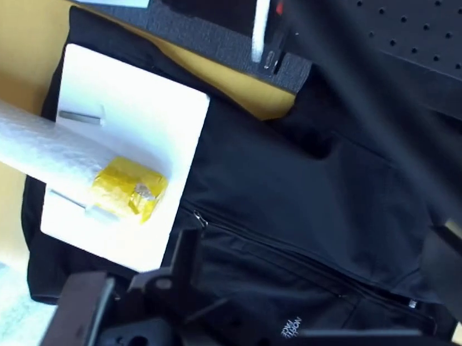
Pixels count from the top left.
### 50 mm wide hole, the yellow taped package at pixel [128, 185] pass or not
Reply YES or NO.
NO

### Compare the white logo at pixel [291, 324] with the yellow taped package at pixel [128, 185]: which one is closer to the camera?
The yellow taped package

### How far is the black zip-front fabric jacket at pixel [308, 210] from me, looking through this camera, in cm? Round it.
Approx. 54 cm

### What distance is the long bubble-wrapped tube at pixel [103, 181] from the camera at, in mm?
Approx. 506 mm

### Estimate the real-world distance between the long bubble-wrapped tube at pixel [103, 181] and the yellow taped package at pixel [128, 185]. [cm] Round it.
Approx. 3 cm

